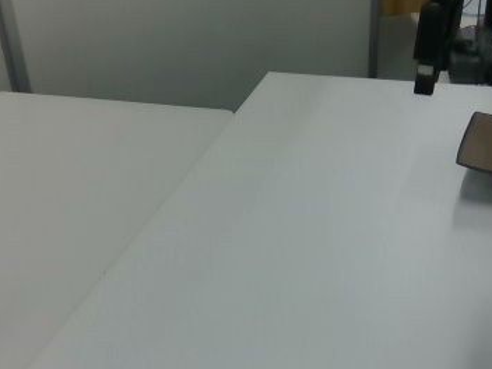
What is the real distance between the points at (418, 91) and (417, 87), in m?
0.009
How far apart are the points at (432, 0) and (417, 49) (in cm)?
5.6
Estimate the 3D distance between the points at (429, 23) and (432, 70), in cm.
6.1
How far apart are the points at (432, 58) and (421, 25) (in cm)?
3.6
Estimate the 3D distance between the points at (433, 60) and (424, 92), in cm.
5.3
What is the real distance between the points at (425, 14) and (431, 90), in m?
0.092
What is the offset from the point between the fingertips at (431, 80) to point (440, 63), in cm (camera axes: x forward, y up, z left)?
2.8, 2.8, -1.9
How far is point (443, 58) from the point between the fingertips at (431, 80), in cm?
4.6
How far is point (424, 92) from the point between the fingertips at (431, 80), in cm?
4.8
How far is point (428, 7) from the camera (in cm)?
91.4
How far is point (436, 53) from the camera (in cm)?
92.9
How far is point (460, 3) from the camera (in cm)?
96.8
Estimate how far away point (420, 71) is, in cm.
96.3
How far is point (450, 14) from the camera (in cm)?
94.9
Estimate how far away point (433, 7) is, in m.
0.911
